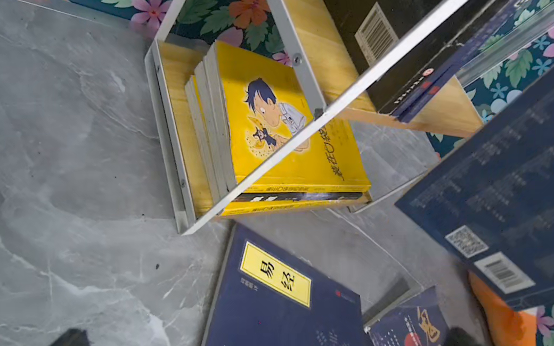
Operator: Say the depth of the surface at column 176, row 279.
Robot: 32.9 centimetres
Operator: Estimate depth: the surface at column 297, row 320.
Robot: 38.3 centimetres
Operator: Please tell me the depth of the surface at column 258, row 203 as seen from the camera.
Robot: 36.0 centimetres
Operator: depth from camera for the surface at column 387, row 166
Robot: 68.3 centimetres
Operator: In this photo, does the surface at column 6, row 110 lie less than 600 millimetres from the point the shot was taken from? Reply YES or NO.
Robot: YES
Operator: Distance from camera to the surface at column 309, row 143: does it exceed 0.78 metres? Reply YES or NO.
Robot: NO
